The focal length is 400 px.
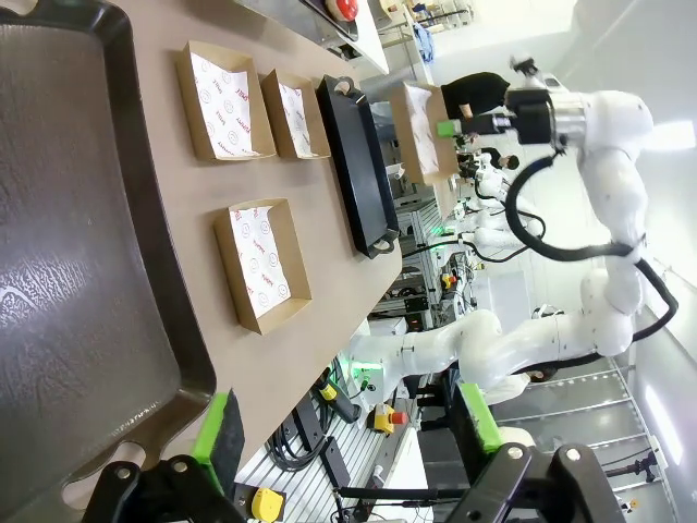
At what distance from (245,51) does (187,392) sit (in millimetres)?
471

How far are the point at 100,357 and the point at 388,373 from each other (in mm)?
824

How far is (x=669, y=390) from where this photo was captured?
2.647 metres

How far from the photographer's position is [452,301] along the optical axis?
8.848 feet

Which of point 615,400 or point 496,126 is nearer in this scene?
point 496,126

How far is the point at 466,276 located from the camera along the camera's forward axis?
2813 mm

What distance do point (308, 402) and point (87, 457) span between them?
58.9 centimetres

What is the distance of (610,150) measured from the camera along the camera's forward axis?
48.6 centimetres

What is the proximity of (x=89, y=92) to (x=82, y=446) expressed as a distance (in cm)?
28.8

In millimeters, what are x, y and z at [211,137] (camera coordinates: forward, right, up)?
(423, -158, 150)

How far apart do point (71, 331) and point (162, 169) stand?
0.185m

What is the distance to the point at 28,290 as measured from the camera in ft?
0.684

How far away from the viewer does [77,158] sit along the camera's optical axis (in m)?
0.257

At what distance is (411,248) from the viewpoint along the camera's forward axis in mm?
2571

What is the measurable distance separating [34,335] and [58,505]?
0.122m

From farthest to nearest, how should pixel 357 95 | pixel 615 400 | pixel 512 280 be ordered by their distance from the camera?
pixel 615 400 → pixel 512 280 → pixel 357 95

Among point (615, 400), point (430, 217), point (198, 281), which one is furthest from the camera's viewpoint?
point (615, 400)

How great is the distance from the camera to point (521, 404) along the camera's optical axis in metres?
3.825

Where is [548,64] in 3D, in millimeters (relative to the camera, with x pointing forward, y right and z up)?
(3810, 2362, 2383)

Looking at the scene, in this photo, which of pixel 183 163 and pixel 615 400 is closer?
pixel 183 163

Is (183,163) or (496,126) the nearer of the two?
(183,163)

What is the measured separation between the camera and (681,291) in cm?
244.2

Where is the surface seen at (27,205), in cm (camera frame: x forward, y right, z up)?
(21.3, -22.9, 4.4)
